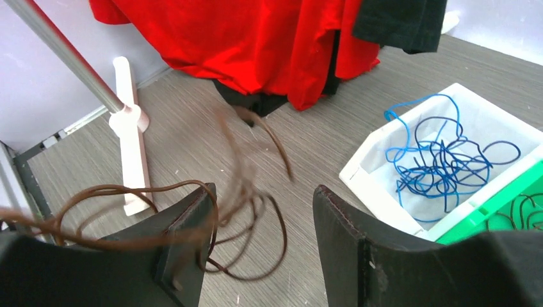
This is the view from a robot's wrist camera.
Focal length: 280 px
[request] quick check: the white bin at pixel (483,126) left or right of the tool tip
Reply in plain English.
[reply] From the hand's current position, the white bin is to the right.
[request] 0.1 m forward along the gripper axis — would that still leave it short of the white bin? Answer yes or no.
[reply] yes
